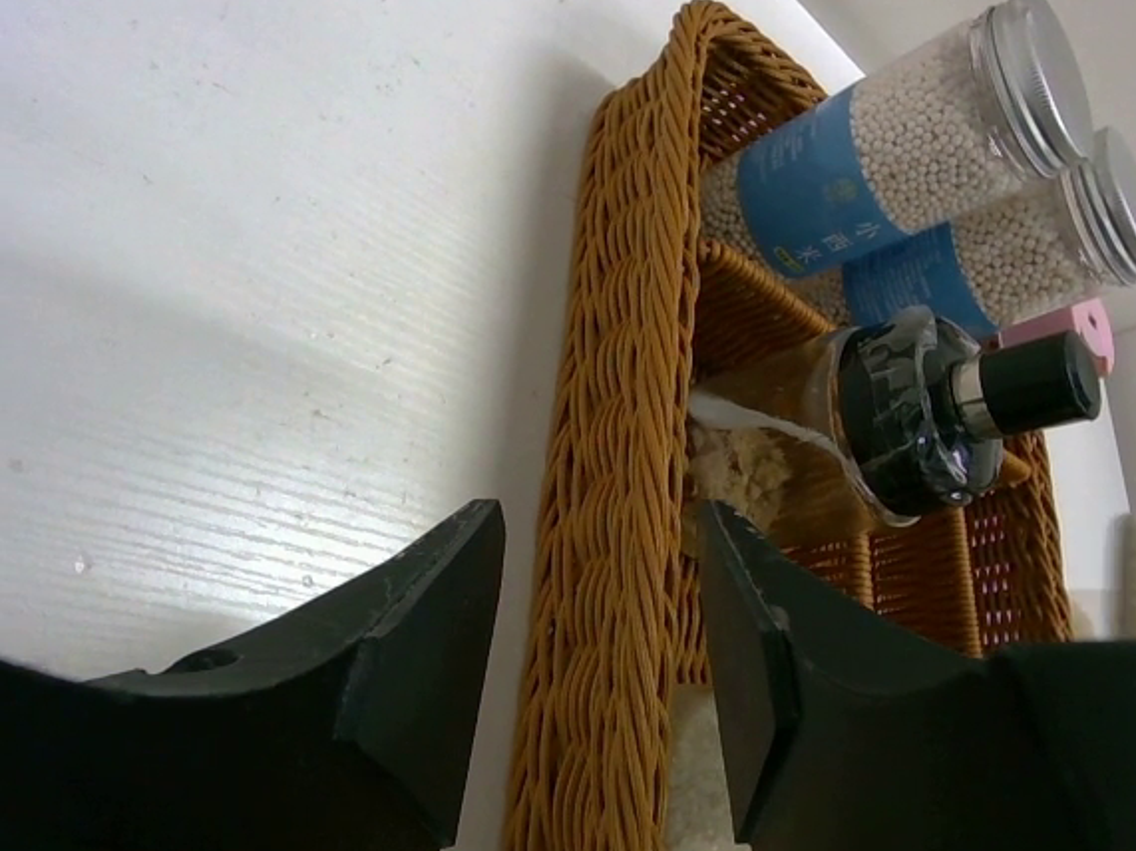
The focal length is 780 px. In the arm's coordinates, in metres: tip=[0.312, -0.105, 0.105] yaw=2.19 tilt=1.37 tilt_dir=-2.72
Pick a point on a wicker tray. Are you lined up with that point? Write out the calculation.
Wicker tray: at (669, 305)
Where the gripper would land, going straight down: (371, 591)
Gap right in the picture ≈ 0.051 m
Gap up in the picture ≈ 0.082 m
Picture right, in the arm's axes = (cos(yaw), sin(yaw)) = (cos(2.19), sin(2.19)) = (-0.580, 0.814)
Picture up, in the arm's axes = (-sin(yaw), cos(yaw)) = (-0.814, -0.580)
Move = gap right × picture right + gap up × picture up = 0.051 × (-0.580, 0.814) + 0.082 × (-0.814, -0.580) = (-0.096, -0.006) m
Goal = tip + move = (0.312, -0.105) + (-0.096, -0.006) = (0.216, -0.111) m
Length of the move = √((-0.096)² + (-0.006)²) = 0.096 m
Lined up (within 0.02 m)? 0.096 ≥ 0.02, so no
